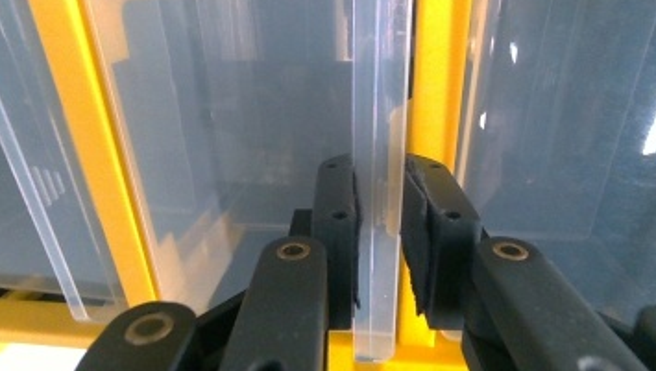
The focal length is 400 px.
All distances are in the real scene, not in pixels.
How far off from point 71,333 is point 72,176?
0.07 meters

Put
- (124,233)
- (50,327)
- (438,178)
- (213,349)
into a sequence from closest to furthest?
(213,349)
(438,178)
(124,233)
(50,327)

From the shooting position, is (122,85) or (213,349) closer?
(213,349)

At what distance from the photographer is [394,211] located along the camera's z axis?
0.09 metres

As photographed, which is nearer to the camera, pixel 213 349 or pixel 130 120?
pixel 213 349

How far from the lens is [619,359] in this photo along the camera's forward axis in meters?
0.05

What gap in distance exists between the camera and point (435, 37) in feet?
0.36

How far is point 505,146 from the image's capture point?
16.8 cm

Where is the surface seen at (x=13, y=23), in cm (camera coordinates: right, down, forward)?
(-6.7, -3.5, 8.8)

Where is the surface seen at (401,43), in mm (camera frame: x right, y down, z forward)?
(15, -28, 79)

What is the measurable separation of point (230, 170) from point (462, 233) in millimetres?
118

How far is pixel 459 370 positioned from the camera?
119 millimetres

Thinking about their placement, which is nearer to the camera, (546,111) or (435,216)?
(435,216)

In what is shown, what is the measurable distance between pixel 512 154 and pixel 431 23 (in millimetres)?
86

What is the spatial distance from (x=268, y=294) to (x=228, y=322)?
0.039 feet

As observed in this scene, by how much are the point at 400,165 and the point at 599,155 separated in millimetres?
128

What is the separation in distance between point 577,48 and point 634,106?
0.04 meters

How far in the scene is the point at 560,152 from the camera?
0.549 feet

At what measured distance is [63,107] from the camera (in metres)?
0.10

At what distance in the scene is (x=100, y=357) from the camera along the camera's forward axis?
0.178ft

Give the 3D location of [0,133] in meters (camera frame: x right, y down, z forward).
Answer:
(-0.076, -0.012, 0.096)

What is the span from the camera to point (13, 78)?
0.09 metres

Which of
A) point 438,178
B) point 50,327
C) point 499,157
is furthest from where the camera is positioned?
point 499,157
